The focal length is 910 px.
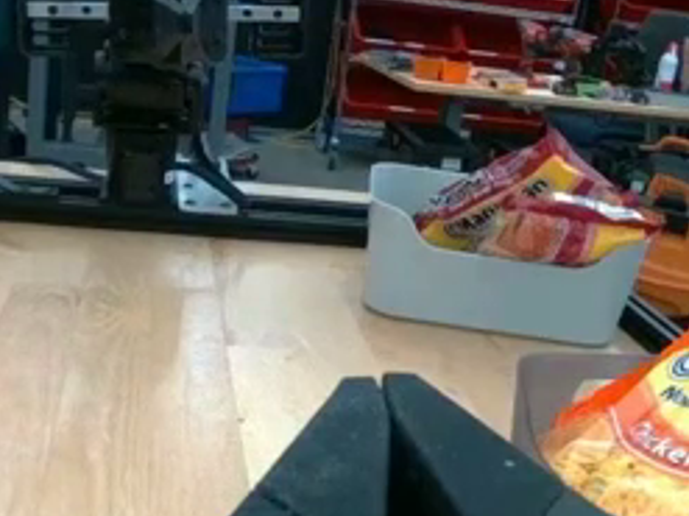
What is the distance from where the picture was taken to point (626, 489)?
1.126ft

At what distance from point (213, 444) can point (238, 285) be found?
0.222 meters

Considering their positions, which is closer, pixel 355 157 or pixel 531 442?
pixel 531 442

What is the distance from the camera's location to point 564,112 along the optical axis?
330.3cm

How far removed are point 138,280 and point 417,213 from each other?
0.215 m

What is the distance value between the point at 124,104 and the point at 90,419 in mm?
325

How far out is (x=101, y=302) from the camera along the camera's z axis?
0.593m

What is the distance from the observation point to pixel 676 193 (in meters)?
3.054

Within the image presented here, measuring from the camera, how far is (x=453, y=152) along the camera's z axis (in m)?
3.086

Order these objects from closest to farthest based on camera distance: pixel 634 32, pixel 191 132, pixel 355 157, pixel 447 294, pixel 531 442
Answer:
pixel 531 442 → pixel 447 294 → pixel 191 132 → pixel 634 32 → pixel 355 157

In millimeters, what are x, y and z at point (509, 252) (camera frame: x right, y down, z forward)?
(110, -4, 617)

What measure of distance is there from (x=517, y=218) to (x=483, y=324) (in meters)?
0.082

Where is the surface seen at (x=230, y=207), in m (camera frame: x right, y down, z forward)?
(-0.099, -0.043, 0.768)

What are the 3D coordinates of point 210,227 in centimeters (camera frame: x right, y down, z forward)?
(-11.3, -2.6, 74.7)

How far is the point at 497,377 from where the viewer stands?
57.7 centimetres

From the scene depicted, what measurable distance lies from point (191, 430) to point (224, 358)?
0.086 m

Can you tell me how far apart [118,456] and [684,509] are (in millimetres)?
250

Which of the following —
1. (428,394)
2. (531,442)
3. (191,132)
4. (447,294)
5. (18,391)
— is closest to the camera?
(428,394)

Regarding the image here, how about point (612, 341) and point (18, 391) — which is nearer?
point (18, 391)

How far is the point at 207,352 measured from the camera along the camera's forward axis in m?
0.546

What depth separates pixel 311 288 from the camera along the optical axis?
673mm

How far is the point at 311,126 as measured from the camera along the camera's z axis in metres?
4.871
